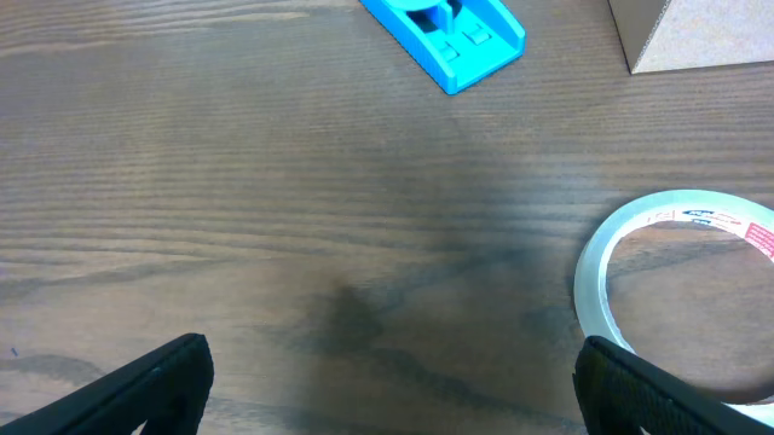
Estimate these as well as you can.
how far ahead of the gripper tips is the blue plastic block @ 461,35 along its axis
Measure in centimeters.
18.1cm.
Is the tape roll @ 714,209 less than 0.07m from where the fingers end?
Nope.
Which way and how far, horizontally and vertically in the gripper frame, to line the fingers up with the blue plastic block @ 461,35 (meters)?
Right by 0.042m, then up by 0.067m.
